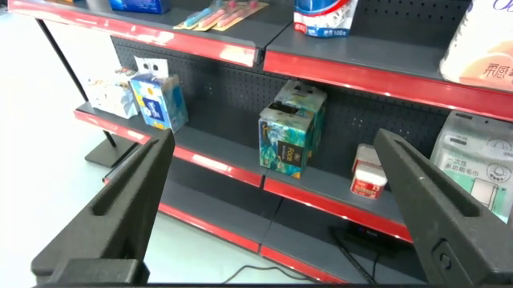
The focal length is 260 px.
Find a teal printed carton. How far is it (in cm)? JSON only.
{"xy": [157, 90], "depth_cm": 82.1}
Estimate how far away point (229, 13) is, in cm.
65.0
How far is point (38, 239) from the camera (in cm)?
119.6
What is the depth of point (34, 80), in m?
2.20
